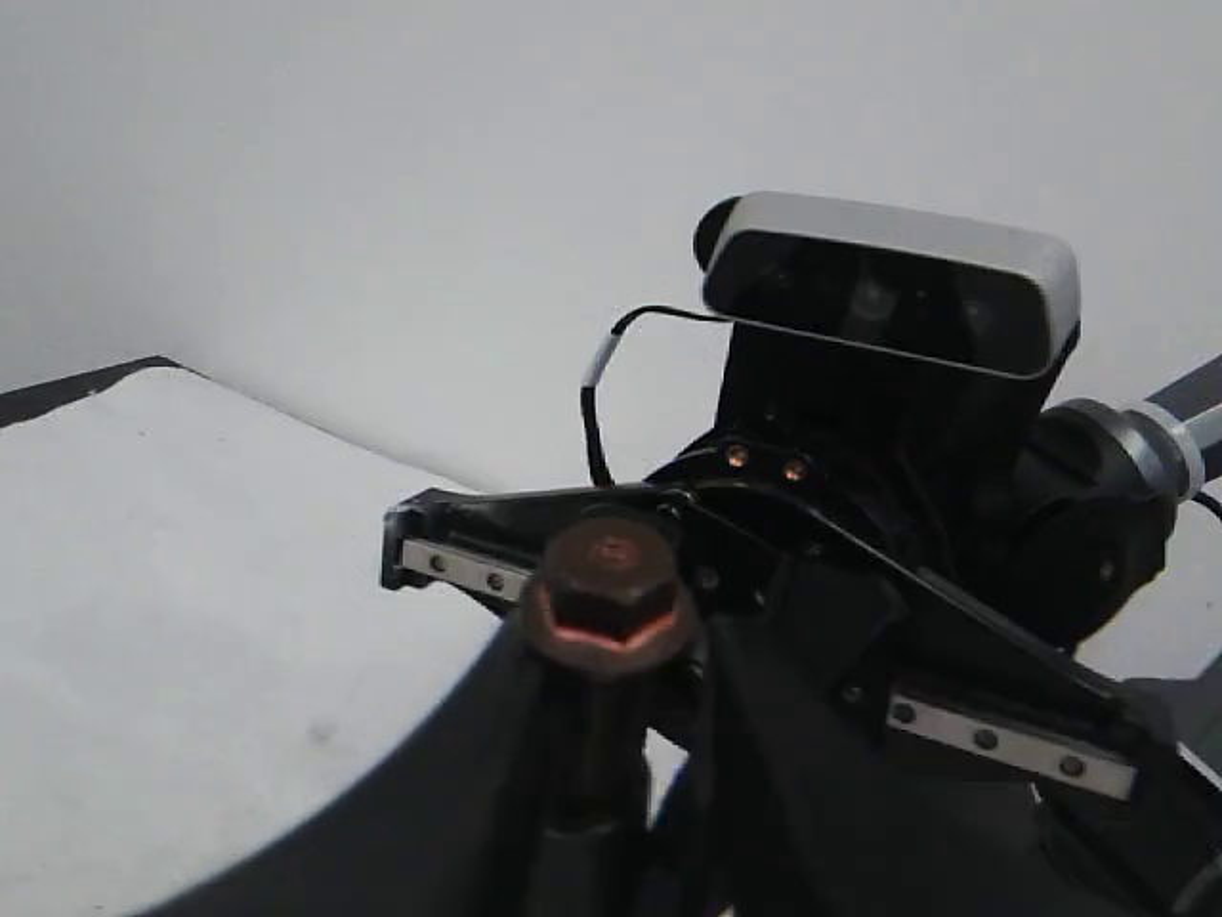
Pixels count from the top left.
The copper bolt measures 2 cm across.
The z-distance from the camera to the copper bolt is 10 cm.
